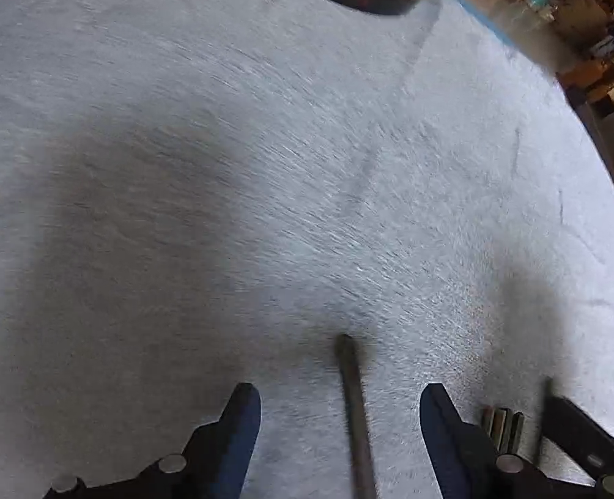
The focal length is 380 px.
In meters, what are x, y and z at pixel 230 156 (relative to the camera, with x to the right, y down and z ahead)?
(-0.033, -0.040, 0.157)

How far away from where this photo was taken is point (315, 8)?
22.2 centimetres

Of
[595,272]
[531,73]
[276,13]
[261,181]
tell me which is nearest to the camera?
[261,181]

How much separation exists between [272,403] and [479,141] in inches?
8.71

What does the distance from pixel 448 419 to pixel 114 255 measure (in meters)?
0.121

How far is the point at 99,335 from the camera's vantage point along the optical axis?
113mm

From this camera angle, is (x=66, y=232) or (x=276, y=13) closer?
(x=66, y=232)

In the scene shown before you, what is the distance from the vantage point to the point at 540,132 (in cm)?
30.1

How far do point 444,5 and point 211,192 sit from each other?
347 millimetres

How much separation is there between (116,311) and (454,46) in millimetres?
329

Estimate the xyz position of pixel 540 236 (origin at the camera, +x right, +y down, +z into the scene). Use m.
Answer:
(0.169, -0.014, 0.236)

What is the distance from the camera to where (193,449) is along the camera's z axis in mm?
79

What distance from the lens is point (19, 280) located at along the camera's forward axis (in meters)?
0.106

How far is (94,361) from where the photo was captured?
109 millimetres

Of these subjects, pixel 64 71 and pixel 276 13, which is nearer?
pixel 64 71

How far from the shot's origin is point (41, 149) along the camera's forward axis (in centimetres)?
12.4

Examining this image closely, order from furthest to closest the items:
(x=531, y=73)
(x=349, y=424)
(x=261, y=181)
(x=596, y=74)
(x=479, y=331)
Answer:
(x=596, y=74), (x=531, y=73), (x=479, y=331), (x=261, y=181), (x=349, y=424)

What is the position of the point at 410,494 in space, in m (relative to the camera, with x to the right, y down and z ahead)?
(0.044, 0.106, 0.133)

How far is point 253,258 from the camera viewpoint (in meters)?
0.145

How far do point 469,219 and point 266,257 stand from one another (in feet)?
0.415

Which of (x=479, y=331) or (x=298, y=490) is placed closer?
(x=298, y=490)

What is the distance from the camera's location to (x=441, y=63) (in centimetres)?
26.0

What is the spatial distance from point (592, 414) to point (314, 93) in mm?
298
